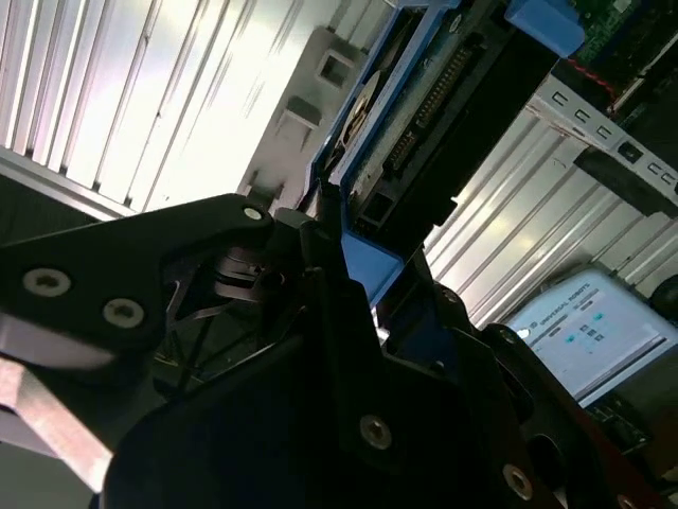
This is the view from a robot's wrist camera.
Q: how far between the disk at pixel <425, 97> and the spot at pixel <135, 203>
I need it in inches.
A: approx 19.4 in
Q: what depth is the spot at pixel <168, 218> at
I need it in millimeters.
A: The depth is 91 mm.
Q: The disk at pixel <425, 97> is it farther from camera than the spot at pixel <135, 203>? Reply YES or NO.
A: NO.
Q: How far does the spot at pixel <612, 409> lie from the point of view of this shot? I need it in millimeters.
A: That's 1778 mm.
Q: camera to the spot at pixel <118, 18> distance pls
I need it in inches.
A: It's about 16.5 in away.
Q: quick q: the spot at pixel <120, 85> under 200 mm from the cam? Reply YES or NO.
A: NO.
